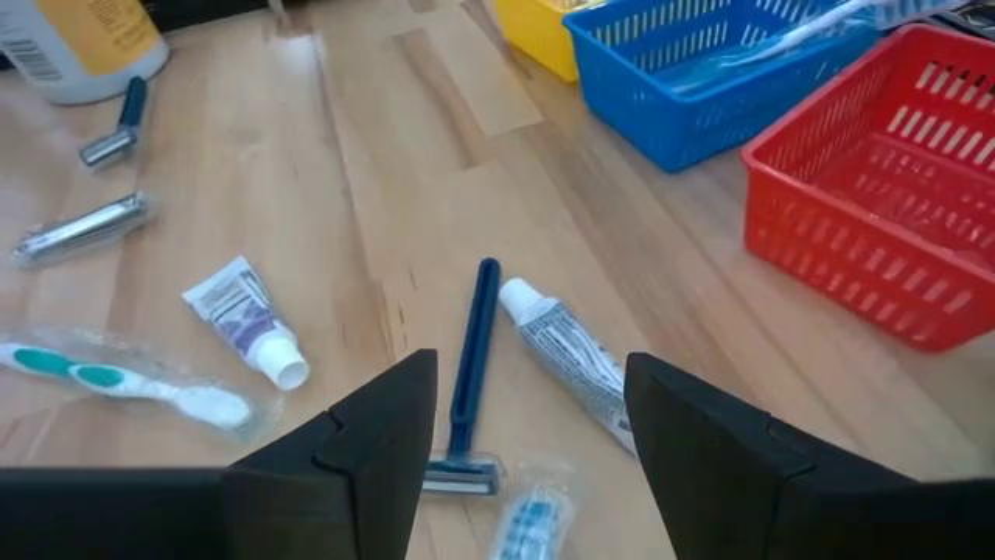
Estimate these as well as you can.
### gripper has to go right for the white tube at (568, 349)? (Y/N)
Y

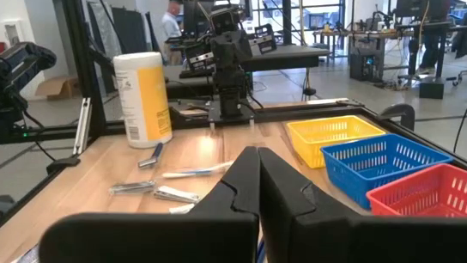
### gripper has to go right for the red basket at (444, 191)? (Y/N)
Y

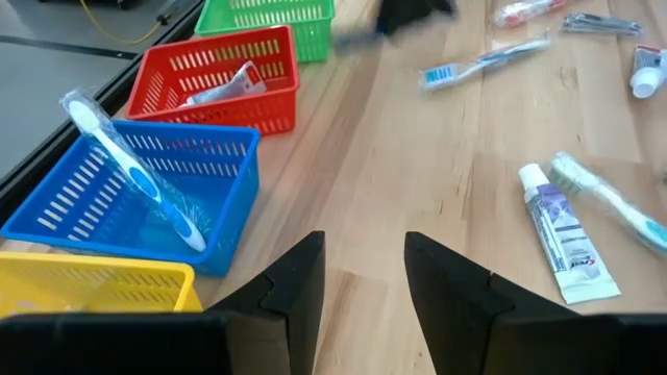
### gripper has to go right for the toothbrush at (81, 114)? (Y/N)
N

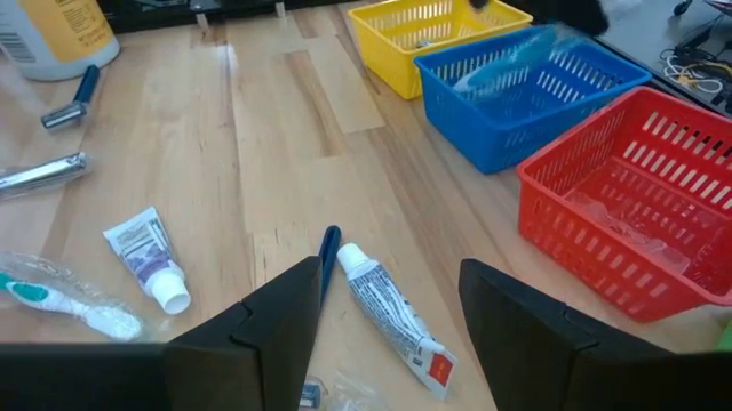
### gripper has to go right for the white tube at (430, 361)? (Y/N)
Y

